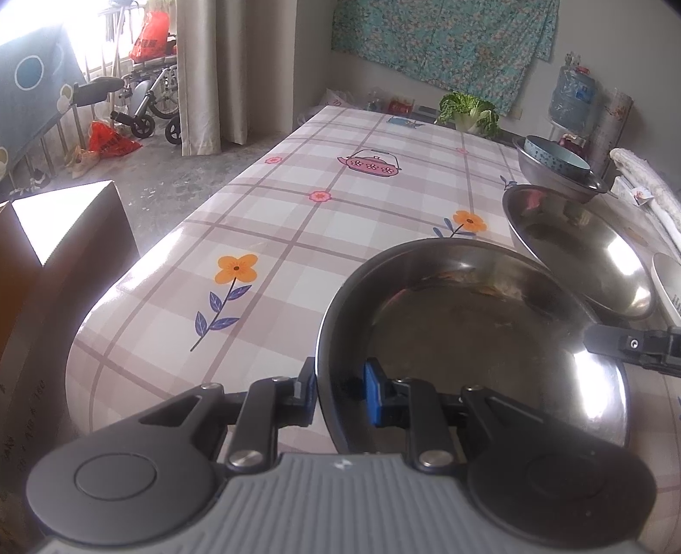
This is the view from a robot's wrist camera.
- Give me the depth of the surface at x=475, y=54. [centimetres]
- Close to 152.1 centimeters.
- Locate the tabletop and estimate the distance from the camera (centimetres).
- x=296, y=202, 29.4 centimeters
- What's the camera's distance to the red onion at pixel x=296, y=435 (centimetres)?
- I can't tell, because I don't see any red onion.
